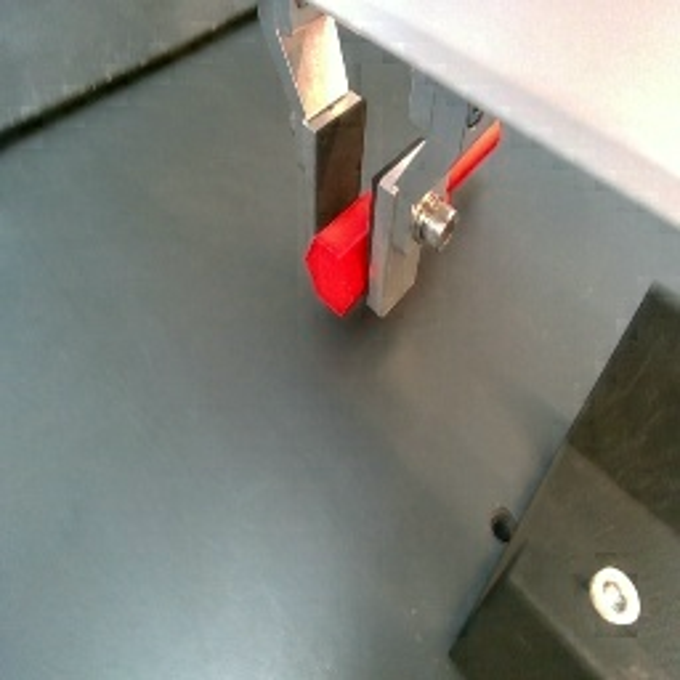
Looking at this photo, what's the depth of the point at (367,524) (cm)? 11.9 centimeters
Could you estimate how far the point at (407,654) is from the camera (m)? 0.103 meters
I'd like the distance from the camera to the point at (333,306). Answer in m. 0.148 meters
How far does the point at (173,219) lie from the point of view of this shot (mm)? 189 millimeters
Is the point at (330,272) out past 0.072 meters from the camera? yep
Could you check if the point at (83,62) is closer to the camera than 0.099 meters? nope
